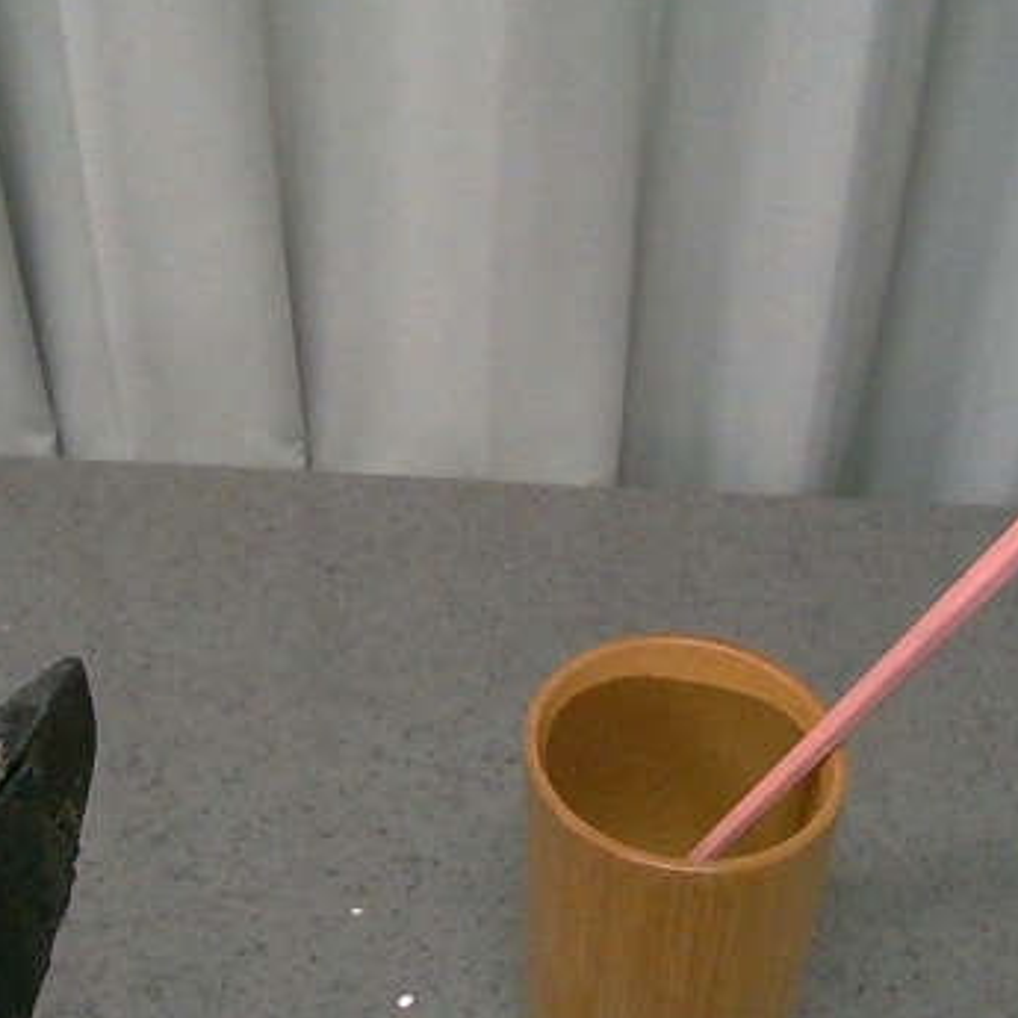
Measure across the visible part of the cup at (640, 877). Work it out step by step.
Physical span ≈ 7.6 cm
Endpoints: (526, 877), (824, 877)
Apparent span = 824 - 526 = 298 px
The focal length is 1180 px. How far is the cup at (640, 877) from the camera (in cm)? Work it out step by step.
Distance from the camera = focal length * physical span / apparent span = 1180 * 7.6 / 298 = 30.1 cm
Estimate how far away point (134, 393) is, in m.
0.63
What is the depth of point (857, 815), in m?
0.45
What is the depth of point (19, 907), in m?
0.09
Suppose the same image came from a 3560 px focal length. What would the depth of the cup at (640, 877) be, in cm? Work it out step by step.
Distance from the camera = focal length * physical span / apparent span = 3560 * 7.6 / 298 = 90.8 cm
